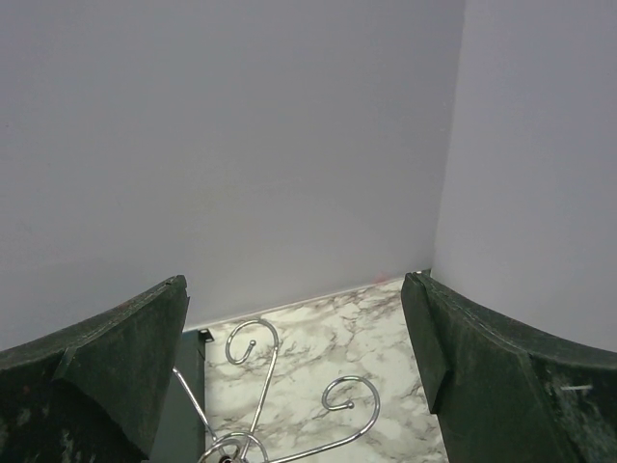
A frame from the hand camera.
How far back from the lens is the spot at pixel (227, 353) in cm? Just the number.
72.8
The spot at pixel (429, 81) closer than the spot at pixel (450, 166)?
Yes
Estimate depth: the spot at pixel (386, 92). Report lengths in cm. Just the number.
55.2
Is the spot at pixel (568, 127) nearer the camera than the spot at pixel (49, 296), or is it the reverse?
spot at pixel (568, 127)
